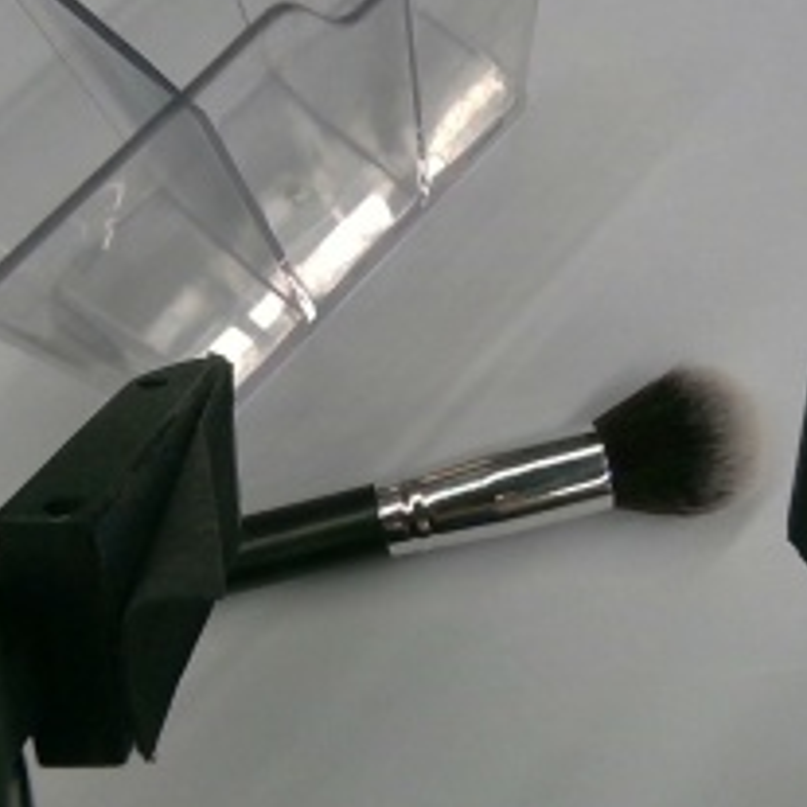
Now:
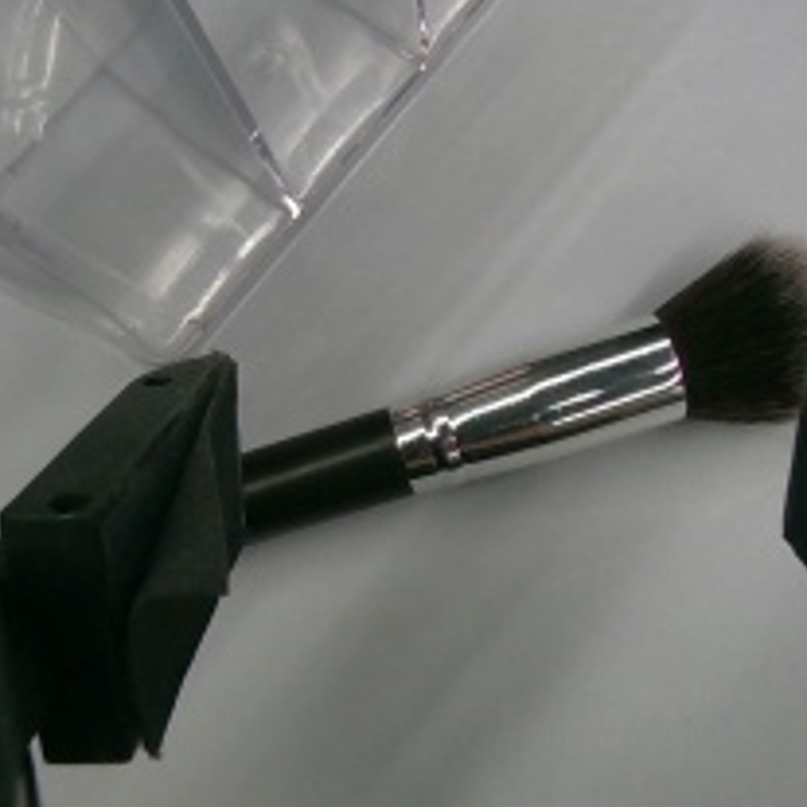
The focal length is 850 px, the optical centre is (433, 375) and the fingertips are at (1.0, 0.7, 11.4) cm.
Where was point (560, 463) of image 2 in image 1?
[512, 539]
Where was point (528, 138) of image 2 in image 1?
[503, 268]
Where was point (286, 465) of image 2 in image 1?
[285, 526]
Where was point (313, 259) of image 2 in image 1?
[321, 356]
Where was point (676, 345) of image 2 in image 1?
[607, 450]
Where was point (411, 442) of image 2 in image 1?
[390, 514]
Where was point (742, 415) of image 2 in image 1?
[659, 509]
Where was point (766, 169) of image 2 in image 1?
[692, 308]
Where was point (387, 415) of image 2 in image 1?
[373, 489]
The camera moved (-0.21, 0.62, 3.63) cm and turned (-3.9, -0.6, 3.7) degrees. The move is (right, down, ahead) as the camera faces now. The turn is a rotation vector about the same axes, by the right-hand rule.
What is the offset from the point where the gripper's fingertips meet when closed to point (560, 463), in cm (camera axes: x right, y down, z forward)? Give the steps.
Match in image 1: (512, 539)
Lens distortion: small
Without the rotation = (512, 539) rotated by (3.9, 0.6, -3.7) degrees = (529, 474)
Shift in x = 529 - 560 = -31 px
Pixels from centre = 529 - 433 = 96 px
Depth = (focal length * move right - pixels from centre * move ahead) / shift = (850 * (-0.21) - 96 * 3.63) / (-31) = (-178.5 - 348.48) / (-31) = -526.98 / (-31) = 17.0 cm
Right of the camera = (x - centre x) * depth / focal length = (560 - 433) * 17.0 / 850 = 2.5 cm
Down from the camera = (y - centre y) * depth / focal length = (463 - 375) * 17.0 / 850 = 1.8 cm
Offset = (right, down, depth) - fingertips = (2.5, 1.8, 17.0) - (1.0, 0.7, 11.4) = (1.5, 1.1, 5.6) cm
Between the fingers? no
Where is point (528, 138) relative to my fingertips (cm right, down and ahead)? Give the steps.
Match in image 1: (503, 268)
Lens distortion: small
Without the rotation = (503, 268) rotated by (3.9, 0.6, -3.7) degrees = (504, 204)
Shift in y = 204 - 138 = 66 px
Pixels from centre = 204 - 375 = -171 px
Depth = (focal length * move down - pixels from centre * move ahead) / shift = (850 * 0.62 - (-171) * 3.63) / 66 = (527 - (-620.73)) / 66 = 1147.73 / 66 = 17.4 cm
Right of the camera = (x - centre x) * depth / focal length = (528 - 433) * 17.4 / 850 = 1.9 cm
Down from the camera = (y - centre y) * depth / focal length = (138 - 375) * 17.4 / 850 = -4.9 cm
Offset = (right, down, depth) - fingertips = (1.9, -4.9, 17.4) - (1.0, 0.7, 11.4) = (0.9, -5.6, 6.0) cm
Between the fingers? no
